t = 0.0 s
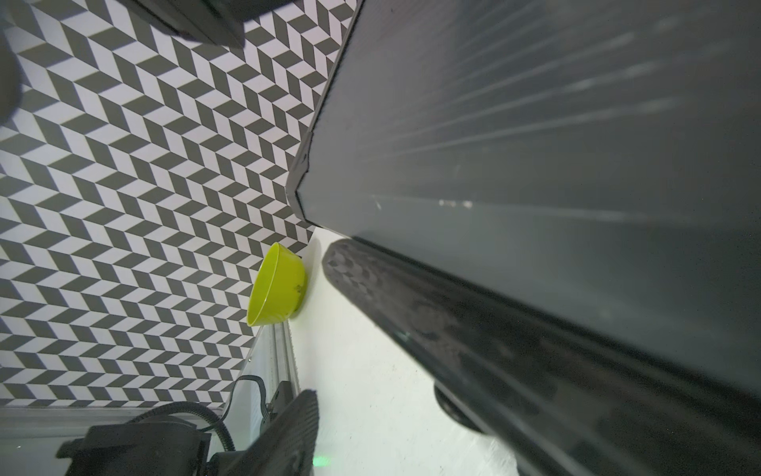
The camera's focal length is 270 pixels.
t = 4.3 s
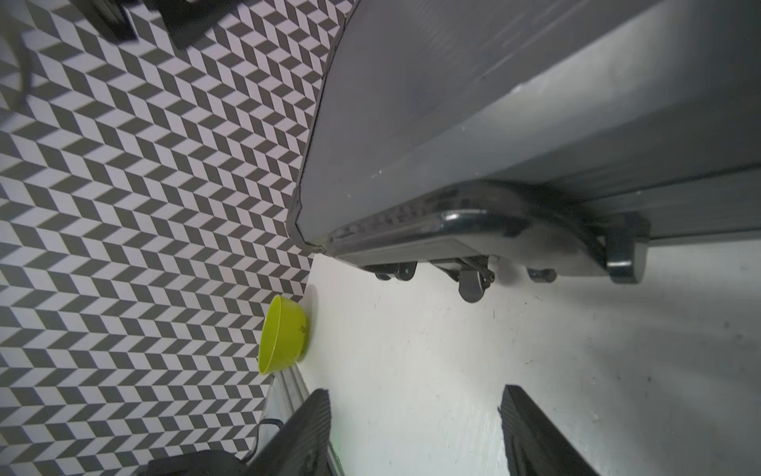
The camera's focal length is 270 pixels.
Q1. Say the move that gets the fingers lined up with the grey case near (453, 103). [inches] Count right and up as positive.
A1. [+0.6, +3.4]

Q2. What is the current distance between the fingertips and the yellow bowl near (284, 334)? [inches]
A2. 13.2

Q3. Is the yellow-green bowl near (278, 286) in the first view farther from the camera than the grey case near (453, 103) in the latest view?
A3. Yes

